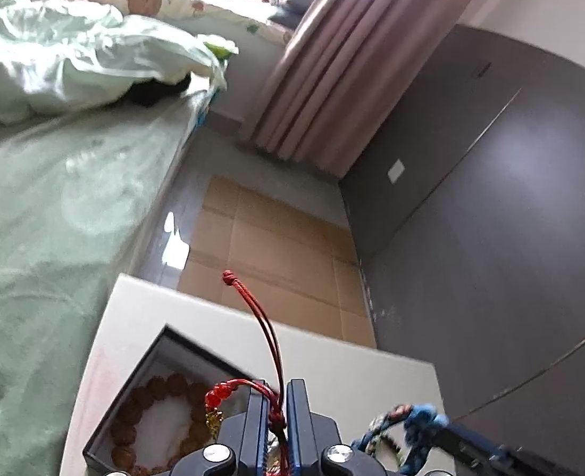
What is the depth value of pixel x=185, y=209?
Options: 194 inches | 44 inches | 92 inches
44 inches
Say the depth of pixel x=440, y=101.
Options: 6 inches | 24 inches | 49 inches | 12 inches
49 inches
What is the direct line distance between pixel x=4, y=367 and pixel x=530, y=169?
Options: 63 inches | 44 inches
44 inches
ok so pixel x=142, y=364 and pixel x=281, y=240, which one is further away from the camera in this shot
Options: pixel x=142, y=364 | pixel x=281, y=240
pixel x=281, y=240
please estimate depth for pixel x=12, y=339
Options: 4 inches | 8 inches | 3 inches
8 inches
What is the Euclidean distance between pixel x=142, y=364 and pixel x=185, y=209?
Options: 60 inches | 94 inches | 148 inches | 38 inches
38 inches
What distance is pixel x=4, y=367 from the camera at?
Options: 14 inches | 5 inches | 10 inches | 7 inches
7 inches
